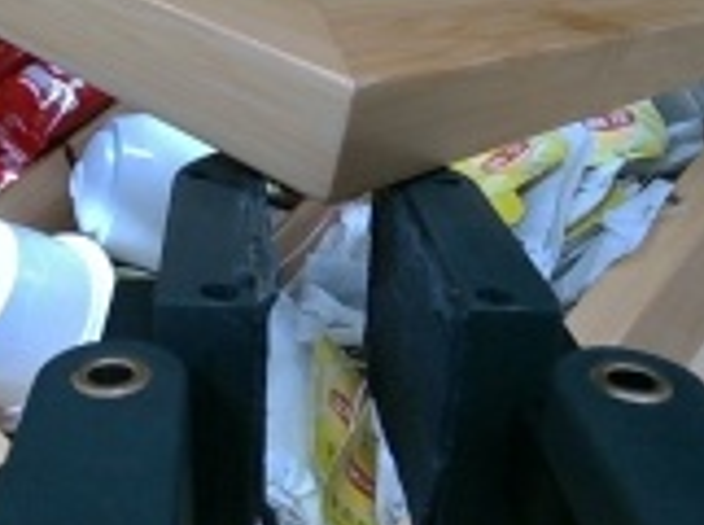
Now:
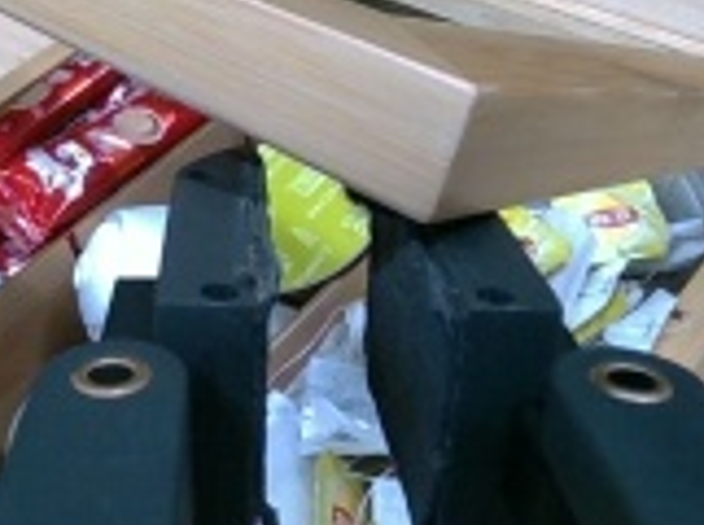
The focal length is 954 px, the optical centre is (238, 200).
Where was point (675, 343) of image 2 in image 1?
[671, 226]
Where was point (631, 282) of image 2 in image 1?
[629, 178]
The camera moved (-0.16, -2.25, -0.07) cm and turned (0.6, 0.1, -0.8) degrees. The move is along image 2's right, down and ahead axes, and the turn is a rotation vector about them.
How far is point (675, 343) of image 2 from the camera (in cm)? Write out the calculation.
Match in image 1: (671, 226)
Lens distortion: small
With the camera's turn undone = (671, 226) rotated by (-0.6, -0.1, 0.8) degrees = (669, 242)
Shift in y = 242 - 343 = -101 px
Pixels from centre = 242 - 200 = 42 px
Depth = (focal length * move down - pixels from centre * move ahead) / shift = (954 * (-2.25) - 42 * (-0.07)) / (-101) = (-2146.5 - (-2.94)) / (-101) = -2143.56 / (-101) = 21.2 cm
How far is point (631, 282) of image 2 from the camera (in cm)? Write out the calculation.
Match in image 1: (629, 178)
Lens distortion: small
With the camera's turn undone = (629, 178) rotated by (-0.6, -0.1, 0.8) degrees = (627, 193)
Shift in y = 193 - 282 = -89 px
Pixels from centre = 193 - 200 = -7 px
Depth = (focal length * move down - pixels from centre * move ahead) / shift = (954 * (-2.25) - (-7) * (-0.07)) / (-89) = (-2146.5 - 0.49) / (-89) = -2146.99 / (-89) = 24.1 cm
